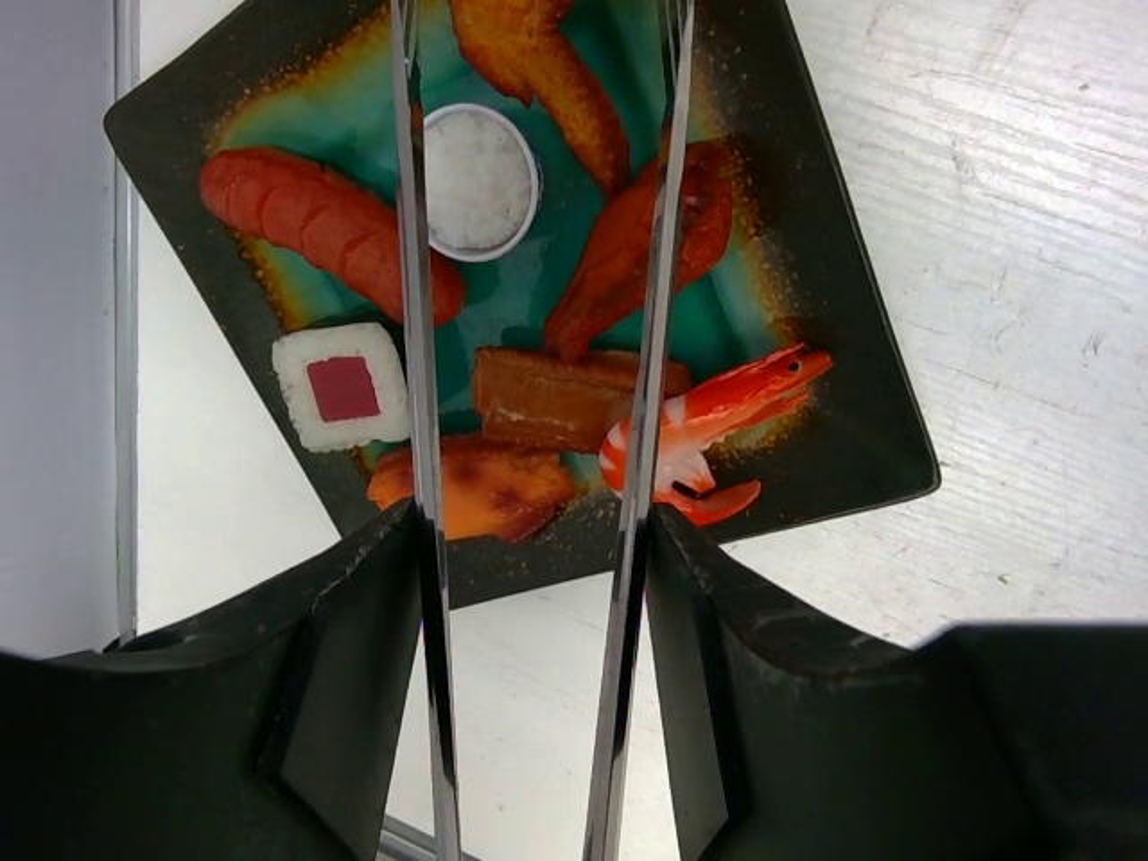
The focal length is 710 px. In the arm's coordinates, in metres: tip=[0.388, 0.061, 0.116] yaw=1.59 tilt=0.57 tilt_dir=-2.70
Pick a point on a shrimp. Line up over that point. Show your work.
Shrimp: pixel (763, 390)
Spot straight below the gripper: (607, 404)
Gap right in the picture ≈ 0.046 m
Gap up in the picture ≈ 0.011 m
Picture right, in the arm's axes = (cos(yaw), sin(yaw)) = (cos(1.59), sin(1.59)) = (-0.019, 1.000)
Picture up, in the arm's axes = (-sin(yaw), cos(yaw)) = (-1.000, -0.019)
Move = gap right × picture right + gap up × picture up = 0.046 × (-0.019, 1.000) + 0.011 × (-1.000, -0.019) = (-0.012, 0.046) m
Target = tip + move = (0.388, 0.061) + (-0.012, 0.046) = (0.376, 0.107) m
Distance to move = √((-0.012)² + 0.046²) = 0.048 m
Lined up before the move (within 0.02 m)? 0.048 ≥ 0.02, so no
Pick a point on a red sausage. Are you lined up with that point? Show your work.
Red sausage: pixel (280, 198)
Spot straight below the gripper: (607, 404)
Gap right in the picture ≈ -0.099 m
Gap up in the picture ≈ 0.060 m
Picture right, in the arm's axes = (cos(yaw), sin(yaw)) = (cos(1.59), sin(1.59)) = (-0.019, 1.000)
Picture up, in the arm's axes = (-sin(yaw), cos(yaw)) = (-1.000, -0.019)
Move = gap right × picture right + gap up × picture up = -0.099 × (-0.019, 1.000) + 0.060 × (-1.000, -0.019) = (-0.058, -0.100) m
Target = tip + move = (0.388, 0.061) + (-0.058, -0.100) = (0.330, -0.039) m
Distance to move = √((-0.058)² + (-0.100)²) = 0.116 m
Lined up (within 0.02 m)? 0.116 ≥ 0.02, so no
